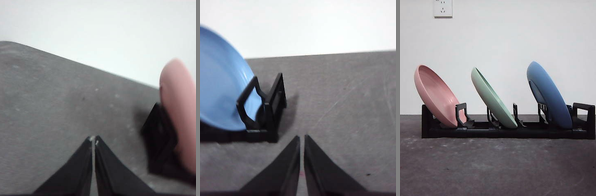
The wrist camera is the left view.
Report fingertip-to-pink plate at (185, 117) range. In inches, please.
Answer:
7.2 in
Report fingertip-to-black rack at (160, 142) range. In inches, please.
Answer:
9.4 in
